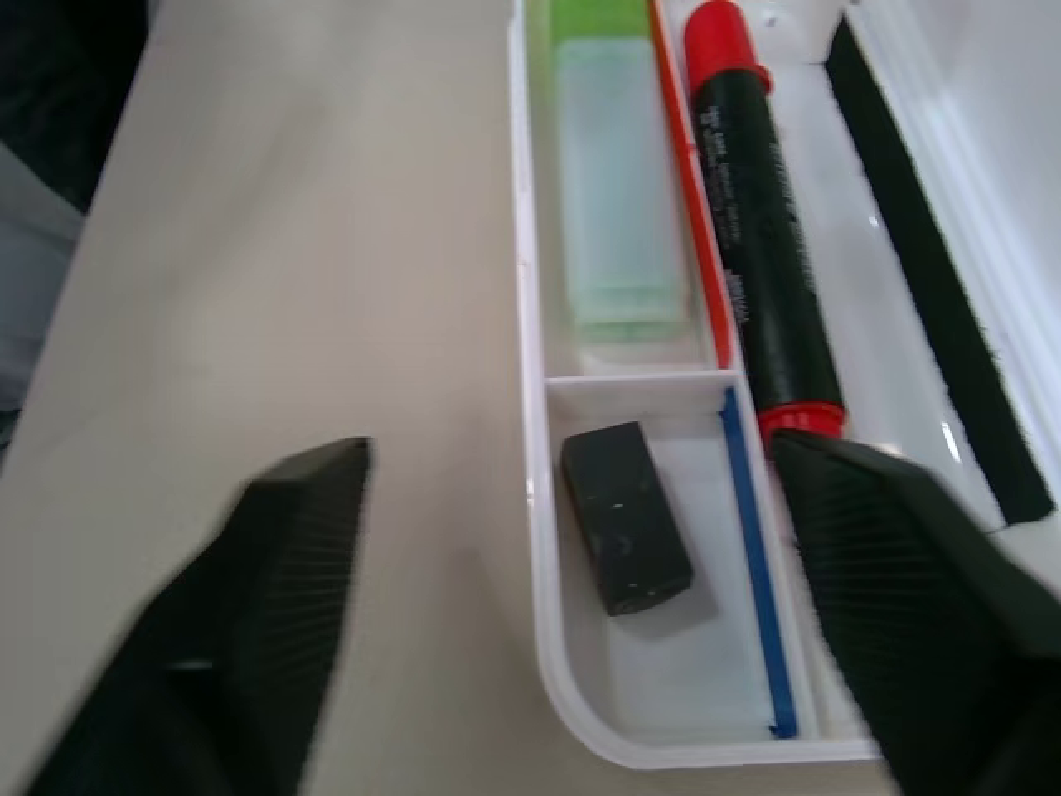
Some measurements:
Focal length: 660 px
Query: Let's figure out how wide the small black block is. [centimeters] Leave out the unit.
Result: 1.7
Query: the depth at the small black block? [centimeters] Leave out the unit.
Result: 11.7
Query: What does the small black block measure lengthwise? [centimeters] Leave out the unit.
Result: 3.3
